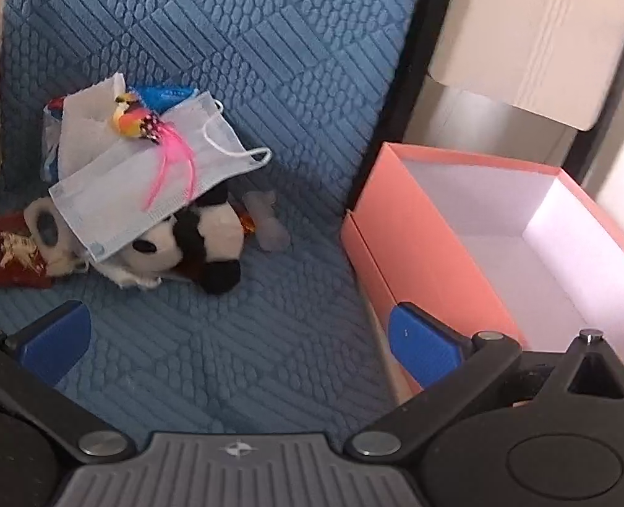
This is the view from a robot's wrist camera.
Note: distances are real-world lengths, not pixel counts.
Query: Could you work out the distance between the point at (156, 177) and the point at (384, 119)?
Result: 22.2cm
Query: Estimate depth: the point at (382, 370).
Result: 38.2cm
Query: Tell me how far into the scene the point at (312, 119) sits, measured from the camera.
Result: 41.7cm
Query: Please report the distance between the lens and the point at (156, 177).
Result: 34.0cm
